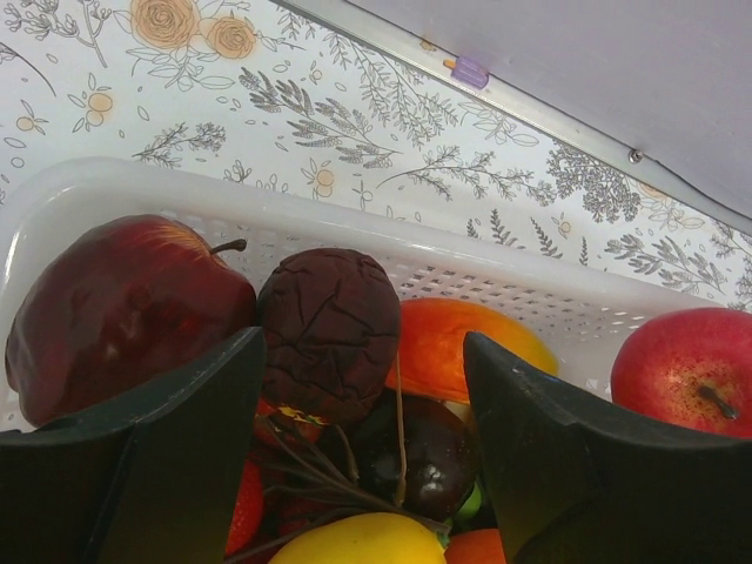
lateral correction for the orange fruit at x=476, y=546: right
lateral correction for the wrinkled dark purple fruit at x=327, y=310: left
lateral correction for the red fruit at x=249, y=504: left
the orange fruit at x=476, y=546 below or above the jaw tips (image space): below
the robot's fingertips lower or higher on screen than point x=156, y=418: higher
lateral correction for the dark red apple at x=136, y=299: left
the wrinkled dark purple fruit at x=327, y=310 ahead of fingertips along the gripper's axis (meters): 0.018
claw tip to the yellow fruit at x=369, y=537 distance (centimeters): 7.6
